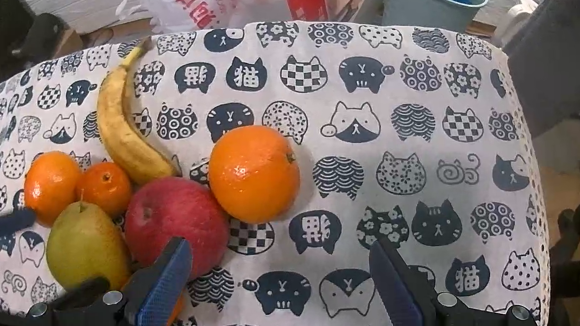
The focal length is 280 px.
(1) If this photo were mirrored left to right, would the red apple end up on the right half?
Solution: yes
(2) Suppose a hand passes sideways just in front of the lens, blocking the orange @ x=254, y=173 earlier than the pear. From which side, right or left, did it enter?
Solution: right
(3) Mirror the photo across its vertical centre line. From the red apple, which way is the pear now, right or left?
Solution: right
